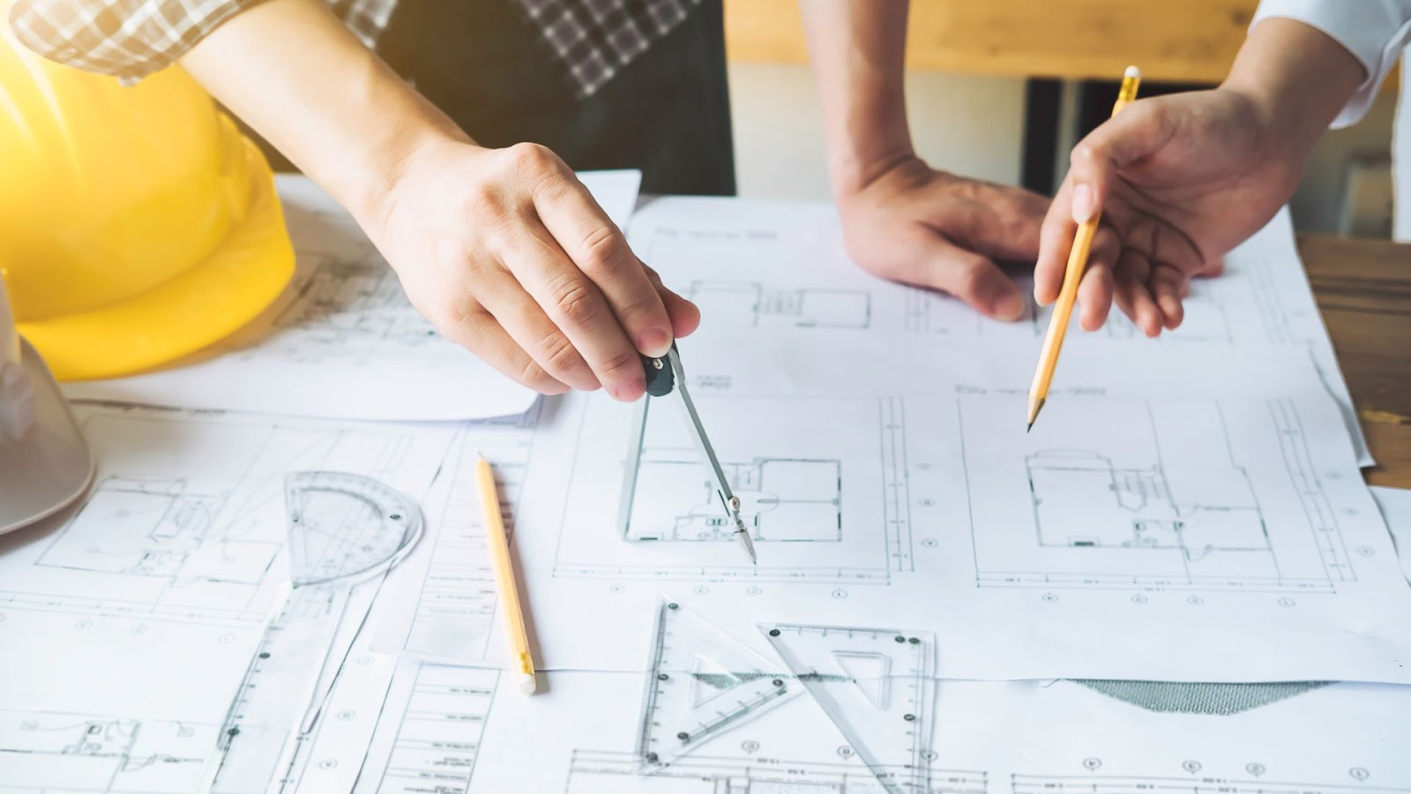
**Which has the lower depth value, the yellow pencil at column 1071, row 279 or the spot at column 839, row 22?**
Looking at the yellow pencil at column 1071, row 279 and the spot at column 839, row 22, the camera sits closer to the yellow pencil at column 1071, row 279.

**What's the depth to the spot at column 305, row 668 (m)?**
The distance from the camera to the spot at column 305, row 668 is 0.744 metres.

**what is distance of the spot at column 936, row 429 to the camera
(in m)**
Seen from the camera, the spot at column 936, row 429 lies at a depth of 0.853 metres.

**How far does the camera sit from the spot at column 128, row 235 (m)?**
Looking through the camera, the spot at column 128, row 235 is about 0.883 metres away.

